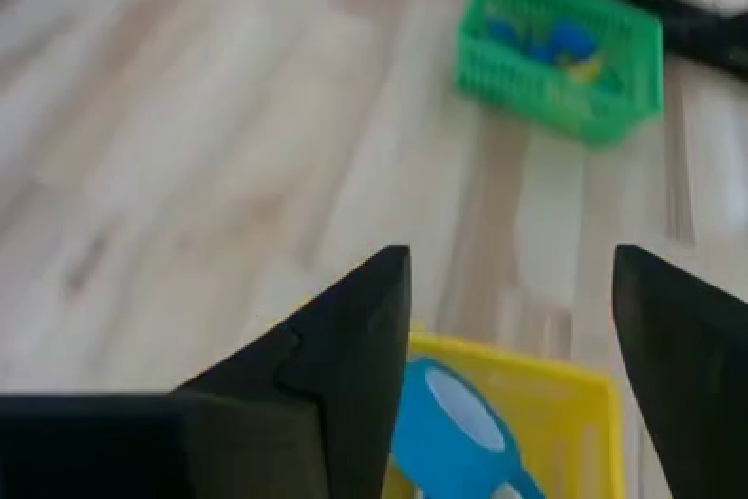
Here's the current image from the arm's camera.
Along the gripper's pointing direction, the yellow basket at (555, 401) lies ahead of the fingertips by 14.1 centimeters.
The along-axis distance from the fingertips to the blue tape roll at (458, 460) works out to 7.6 centimeters.
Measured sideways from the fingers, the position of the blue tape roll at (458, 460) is 1.1 centimeters left.
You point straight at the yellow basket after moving 3.5 centimeters right and 15.2 centimeters down.
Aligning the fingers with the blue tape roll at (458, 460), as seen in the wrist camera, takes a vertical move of 12.2 centimeters down.
